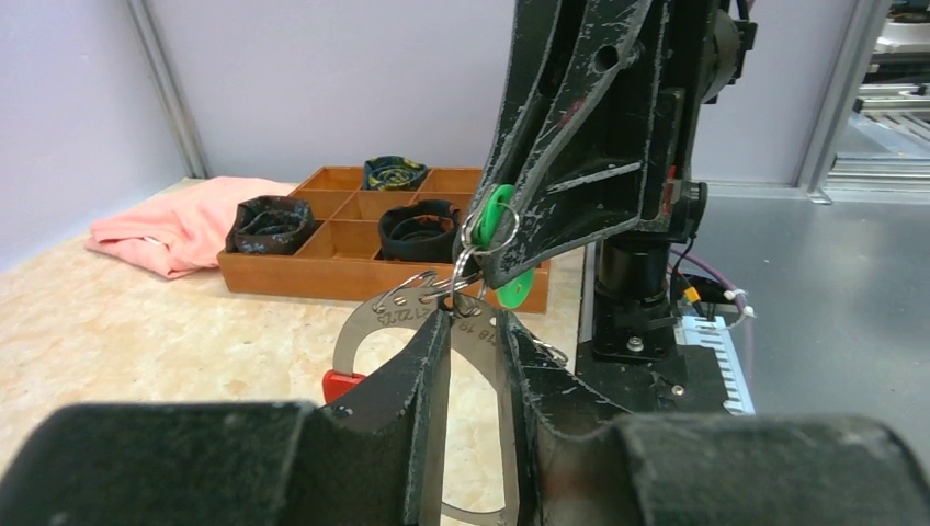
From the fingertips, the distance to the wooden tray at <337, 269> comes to 14 inches.
